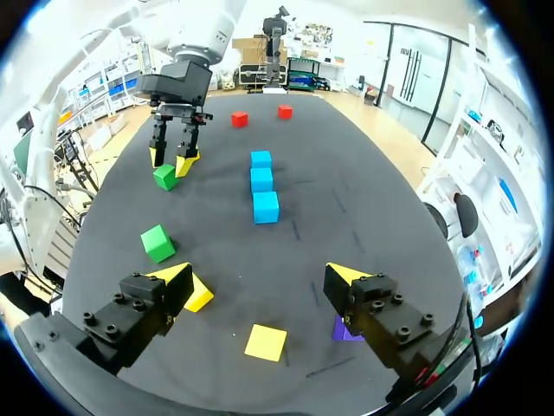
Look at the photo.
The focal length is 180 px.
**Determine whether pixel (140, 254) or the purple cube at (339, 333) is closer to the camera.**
The purple cube at (339, 333).

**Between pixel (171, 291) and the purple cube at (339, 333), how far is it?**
6.2 inches.

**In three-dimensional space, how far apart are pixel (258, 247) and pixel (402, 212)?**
10.2 inches.

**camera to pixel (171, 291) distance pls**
2.9 inches.

